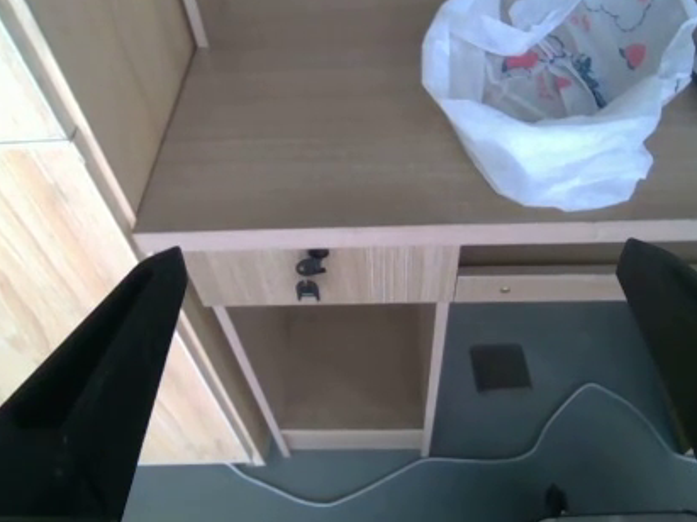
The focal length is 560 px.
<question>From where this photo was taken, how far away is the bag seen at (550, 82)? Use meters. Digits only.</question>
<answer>0.649</answer>
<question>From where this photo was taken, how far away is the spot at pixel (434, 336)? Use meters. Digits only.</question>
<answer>0.727</answer>
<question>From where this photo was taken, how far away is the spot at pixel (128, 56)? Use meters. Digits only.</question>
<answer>0.539</answer>
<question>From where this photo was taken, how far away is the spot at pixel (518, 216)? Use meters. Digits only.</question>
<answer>0.525</answer>
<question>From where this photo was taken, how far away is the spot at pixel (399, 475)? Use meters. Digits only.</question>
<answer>1.042</answer>
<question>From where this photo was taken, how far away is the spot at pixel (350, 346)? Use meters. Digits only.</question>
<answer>1.075</answer>
